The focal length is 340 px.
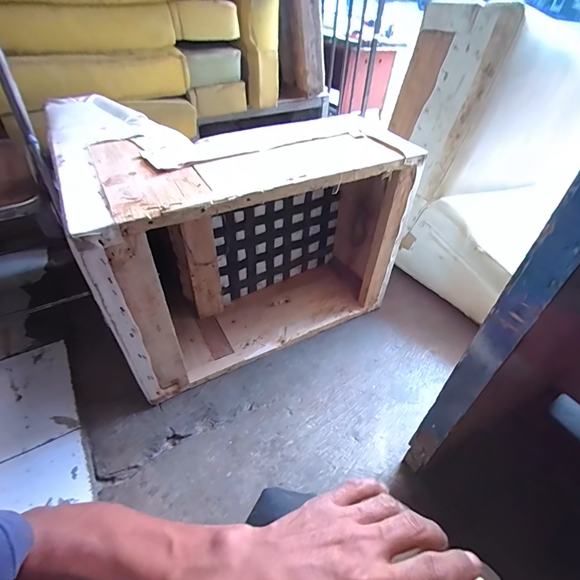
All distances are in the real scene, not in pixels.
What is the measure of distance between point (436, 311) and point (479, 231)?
27.5cm

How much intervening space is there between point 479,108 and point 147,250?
91.6 centimetres

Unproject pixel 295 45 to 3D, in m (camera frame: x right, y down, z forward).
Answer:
(0.022, -0.944, 1.325)

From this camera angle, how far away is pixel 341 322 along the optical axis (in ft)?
3.413

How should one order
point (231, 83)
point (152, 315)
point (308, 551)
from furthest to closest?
point (231, 83) > point (152, 315) > point (308, 551)

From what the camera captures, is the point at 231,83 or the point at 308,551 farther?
the point at 231,83

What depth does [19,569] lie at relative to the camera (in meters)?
0.253

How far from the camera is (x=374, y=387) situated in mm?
899

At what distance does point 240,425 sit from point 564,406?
2.672 feet

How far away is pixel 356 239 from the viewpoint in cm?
109.0

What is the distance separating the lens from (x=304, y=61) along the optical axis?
1.335 meters

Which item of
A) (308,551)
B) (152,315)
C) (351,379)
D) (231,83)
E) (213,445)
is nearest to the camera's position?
(308,551)

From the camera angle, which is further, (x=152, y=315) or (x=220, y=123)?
(x=220, y=123)

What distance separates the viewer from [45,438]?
752 mm

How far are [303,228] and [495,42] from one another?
25.43 inches

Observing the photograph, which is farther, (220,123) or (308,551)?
(220,123)

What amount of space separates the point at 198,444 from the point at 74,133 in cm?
72.4

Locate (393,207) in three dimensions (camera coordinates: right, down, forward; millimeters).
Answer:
(251, -200, 832)

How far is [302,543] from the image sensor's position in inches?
9.24

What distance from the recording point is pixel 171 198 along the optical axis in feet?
1.896

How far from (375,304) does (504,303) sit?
0.626 m

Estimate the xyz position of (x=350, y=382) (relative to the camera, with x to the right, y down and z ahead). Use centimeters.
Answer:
(16.1, 24.5, 90.9)

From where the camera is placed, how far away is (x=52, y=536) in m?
0.270
